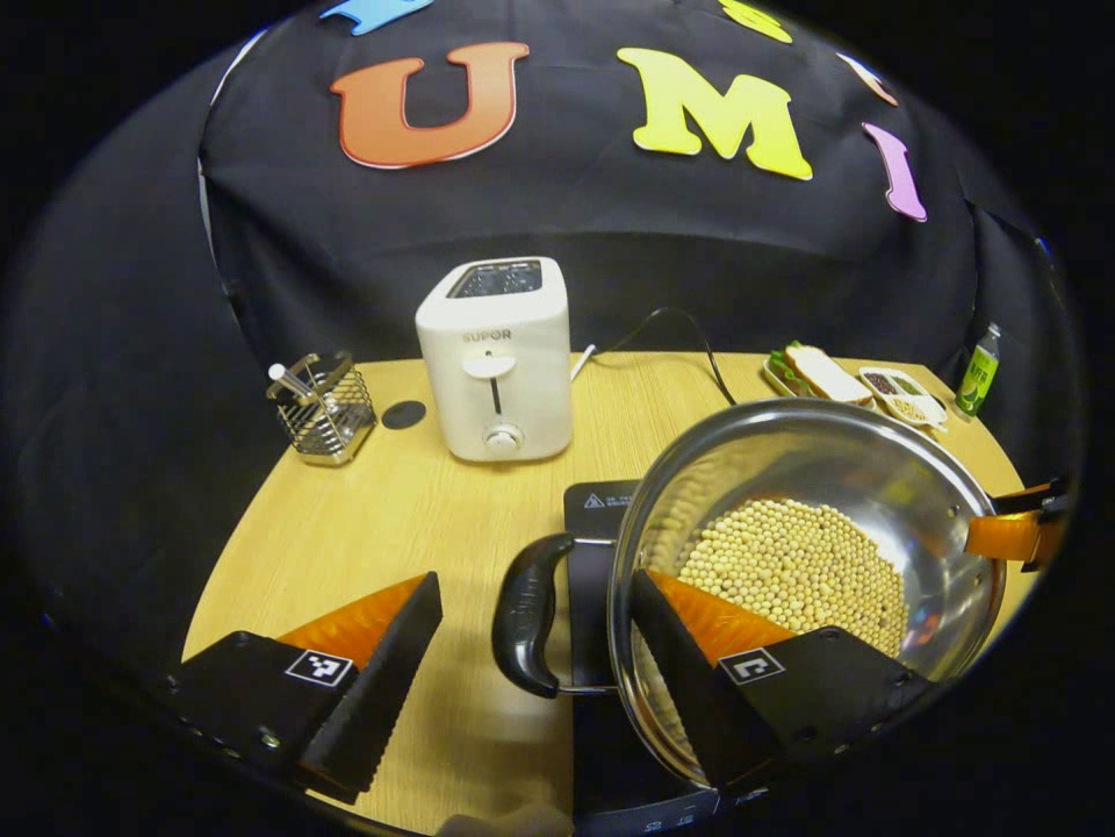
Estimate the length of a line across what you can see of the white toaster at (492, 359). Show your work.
True size ≈ 10.5 cm
Endpoints: (426, 362), (568, 356)
Apparent size = √((568 − 426)² + (362 − 356)²) = 142 px
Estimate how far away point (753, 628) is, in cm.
8.7
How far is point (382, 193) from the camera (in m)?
0.386
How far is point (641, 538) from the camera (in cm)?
14.6
